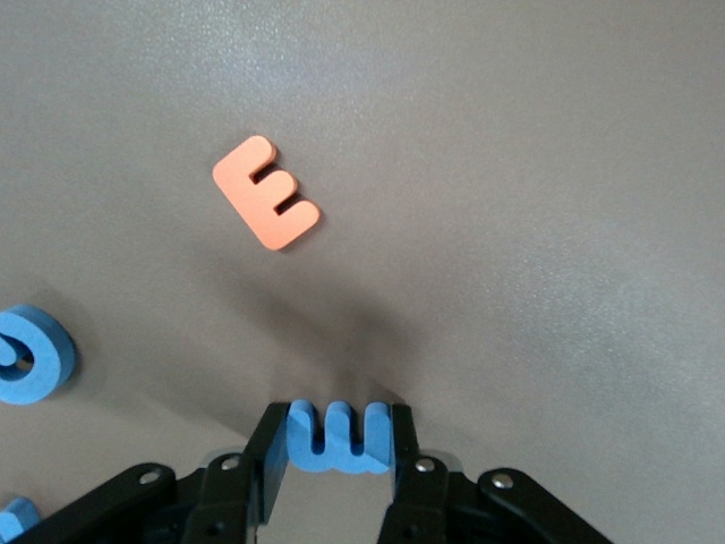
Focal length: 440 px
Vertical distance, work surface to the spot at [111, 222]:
0 cm
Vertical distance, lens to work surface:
14 cm
